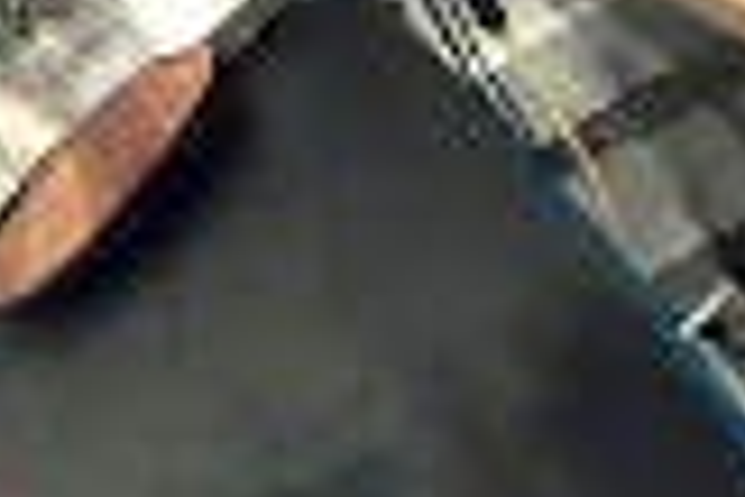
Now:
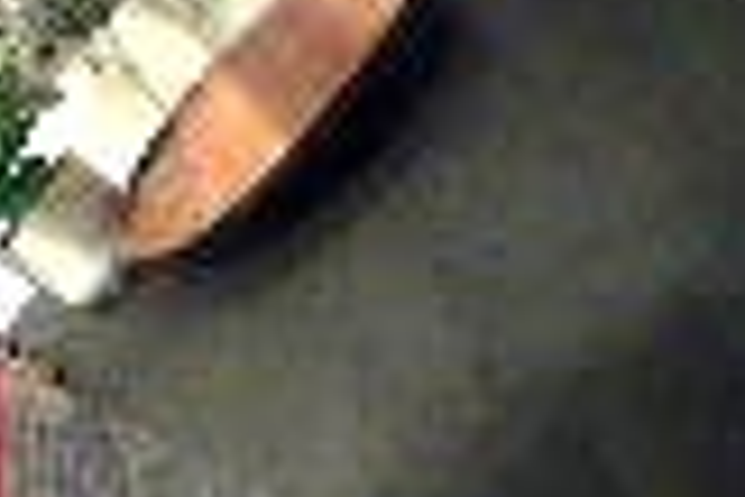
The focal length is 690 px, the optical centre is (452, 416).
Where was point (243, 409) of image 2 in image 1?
[50, 433]
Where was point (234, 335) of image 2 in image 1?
[51, 376]
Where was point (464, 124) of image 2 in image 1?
[223, 219]
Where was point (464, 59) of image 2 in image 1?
[237, 163]
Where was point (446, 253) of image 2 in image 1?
[190, 321]
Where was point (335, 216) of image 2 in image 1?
[130, 285]
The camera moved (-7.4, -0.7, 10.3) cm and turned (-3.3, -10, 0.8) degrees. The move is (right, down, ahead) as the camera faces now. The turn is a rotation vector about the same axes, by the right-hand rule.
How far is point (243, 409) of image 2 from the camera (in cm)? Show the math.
Match in image 1: (50, 433)
Lens distortion: too large to triangulate
Depth ≈ 29.4 cm
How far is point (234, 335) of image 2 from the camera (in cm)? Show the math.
Match in image 1: (51, 376)
Lens distortion: too large to triangulate
Depth ≈ 33.2 cm
